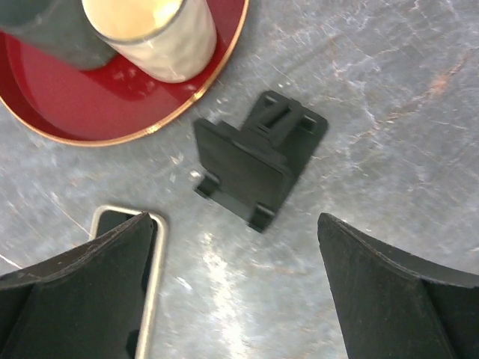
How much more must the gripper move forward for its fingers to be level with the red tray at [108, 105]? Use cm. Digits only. 17.7
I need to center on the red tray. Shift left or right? left
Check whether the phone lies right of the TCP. No
